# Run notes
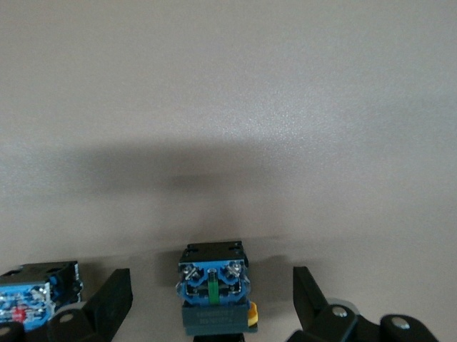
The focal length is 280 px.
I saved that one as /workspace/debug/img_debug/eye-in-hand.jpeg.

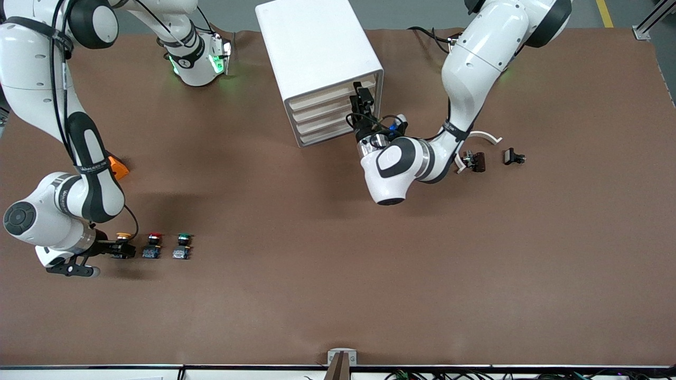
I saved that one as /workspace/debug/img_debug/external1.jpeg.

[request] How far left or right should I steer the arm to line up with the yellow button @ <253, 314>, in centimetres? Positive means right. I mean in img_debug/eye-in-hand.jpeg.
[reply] 2.3
